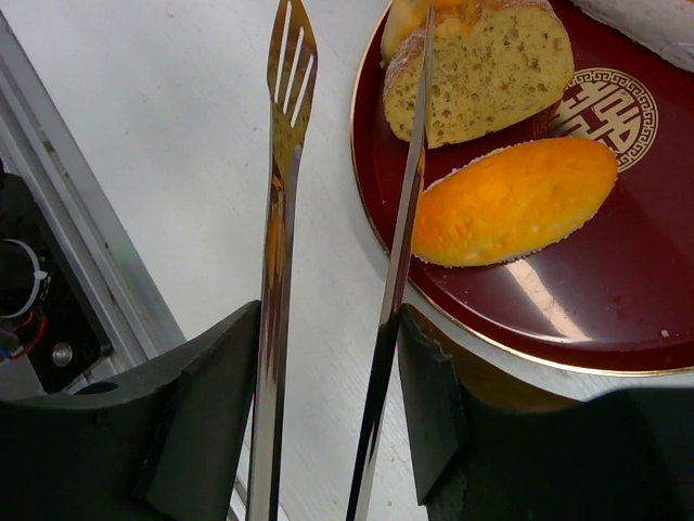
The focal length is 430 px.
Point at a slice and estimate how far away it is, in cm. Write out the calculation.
Location: (528, 194)
Edges: (497, 152), (530, 252)
Span in pixels = √((530 - 497)² + (252 - 152)²) = 105 px
Actual span ≈ 5.7 cm
Distance from the camera = focal length × actual span / span in pixels = 430 × 5.7 / 105 = 23.3 cm
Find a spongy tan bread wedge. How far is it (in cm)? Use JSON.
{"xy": [504, 59], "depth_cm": 24.1}
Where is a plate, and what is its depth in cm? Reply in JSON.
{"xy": [599, 303], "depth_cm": 25.3}
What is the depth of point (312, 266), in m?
0.307
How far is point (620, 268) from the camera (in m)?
0.252
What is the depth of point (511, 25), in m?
0.232
